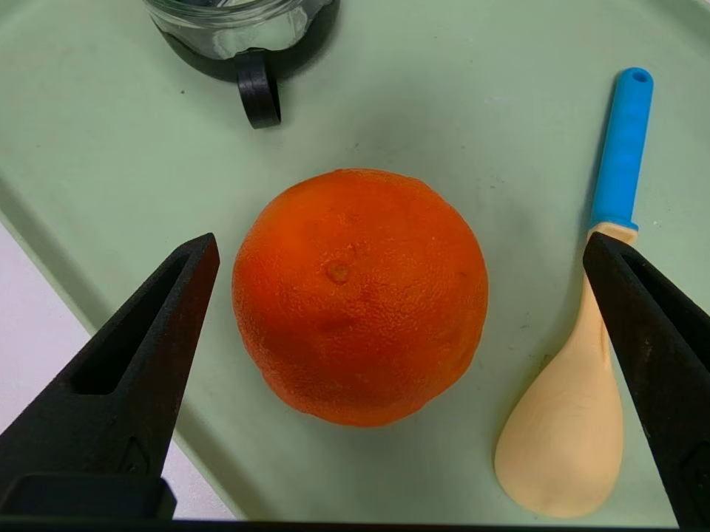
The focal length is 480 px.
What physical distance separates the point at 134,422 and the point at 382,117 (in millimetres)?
160

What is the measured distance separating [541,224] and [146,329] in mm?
152

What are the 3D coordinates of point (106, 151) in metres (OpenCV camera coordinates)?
(-0.104, -0.048, 0.201)

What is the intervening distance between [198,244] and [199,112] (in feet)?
0.36

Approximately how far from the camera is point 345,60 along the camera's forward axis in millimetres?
208

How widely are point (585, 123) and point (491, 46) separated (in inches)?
2.05

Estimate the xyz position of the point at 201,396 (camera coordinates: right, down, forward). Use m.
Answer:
(-0.057, 0.048, 0.177)

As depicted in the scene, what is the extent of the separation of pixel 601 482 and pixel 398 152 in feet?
0.46

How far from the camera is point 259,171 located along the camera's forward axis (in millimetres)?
197

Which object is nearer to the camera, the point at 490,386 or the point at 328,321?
the point at 328,321

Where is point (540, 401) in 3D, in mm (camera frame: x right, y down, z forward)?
(63, 46, 162)

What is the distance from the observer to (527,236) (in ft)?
0.61

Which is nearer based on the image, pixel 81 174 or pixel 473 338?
pixel 473 338

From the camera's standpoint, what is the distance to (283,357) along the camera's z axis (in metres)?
0.12

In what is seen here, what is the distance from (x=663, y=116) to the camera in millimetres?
197

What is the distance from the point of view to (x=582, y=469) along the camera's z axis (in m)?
0.16

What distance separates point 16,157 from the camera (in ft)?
0.66

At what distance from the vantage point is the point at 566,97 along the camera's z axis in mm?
200

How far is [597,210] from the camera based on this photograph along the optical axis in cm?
17.9

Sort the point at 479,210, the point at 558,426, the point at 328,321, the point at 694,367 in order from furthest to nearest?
the point at 479,210 > the point at 558,426 > the point at 328,321 > the point at 694,367

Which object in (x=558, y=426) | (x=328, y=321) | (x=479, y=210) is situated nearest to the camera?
(x=328, y=321)

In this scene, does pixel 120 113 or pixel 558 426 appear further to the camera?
pixel 120 113
